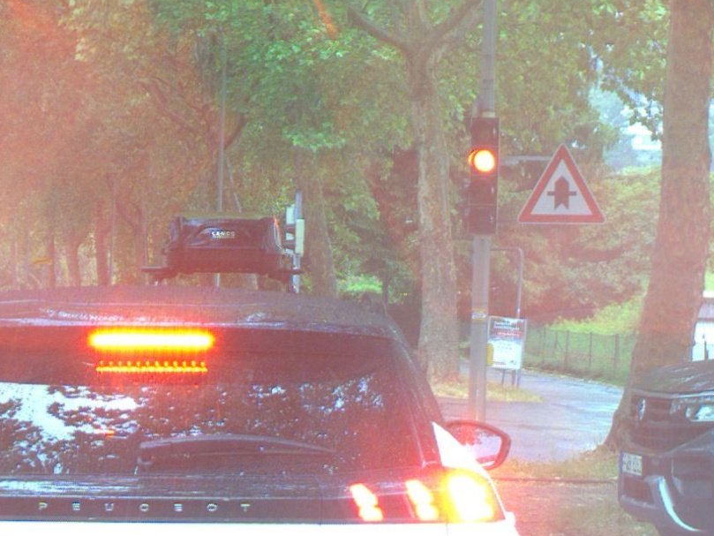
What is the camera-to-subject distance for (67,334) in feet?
20.2

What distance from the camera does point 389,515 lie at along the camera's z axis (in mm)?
6233

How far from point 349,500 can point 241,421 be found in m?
0.27

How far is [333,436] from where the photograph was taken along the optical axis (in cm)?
625

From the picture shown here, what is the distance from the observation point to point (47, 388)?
6171 millimetres

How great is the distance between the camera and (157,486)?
6179 millimetres

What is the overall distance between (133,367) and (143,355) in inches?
12.4

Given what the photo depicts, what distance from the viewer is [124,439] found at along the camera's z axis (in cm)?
619

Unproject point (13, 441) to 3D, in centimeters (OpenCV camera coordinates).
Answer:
(-72, 36, 631)

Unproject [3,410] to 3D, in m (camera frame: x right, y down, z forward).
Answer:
(-0.73, 0.29, 6.26)

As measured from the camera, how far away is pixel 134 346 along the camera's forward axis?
6.19 m

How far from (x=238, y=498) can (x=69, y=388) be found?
41 centimetres

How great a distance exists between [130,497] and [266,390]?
35cm

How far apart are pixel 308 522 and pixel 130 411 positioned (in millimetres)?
430

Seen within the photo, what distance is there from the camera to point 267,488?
6204 mm

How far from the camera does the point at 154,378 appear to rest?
6188 mm

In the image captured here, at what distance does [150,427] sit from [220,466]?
0.54ft

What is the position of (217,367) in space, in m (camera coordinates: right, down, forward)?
(-0.29, 0.20, 6.16)
